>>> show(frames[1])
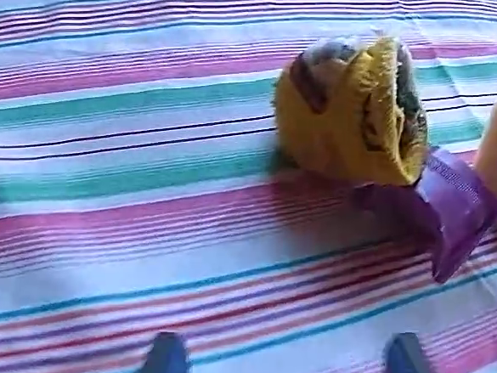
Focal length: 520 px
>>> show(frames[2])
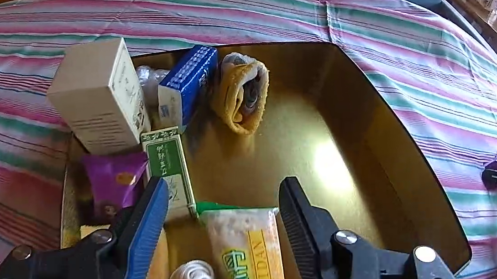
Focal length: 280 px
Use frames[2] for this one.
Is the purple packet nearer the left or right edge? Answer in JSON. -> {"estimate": "left"}
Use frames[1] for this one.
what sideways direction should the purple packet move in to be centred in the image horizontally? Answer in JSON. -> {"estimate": "left"}
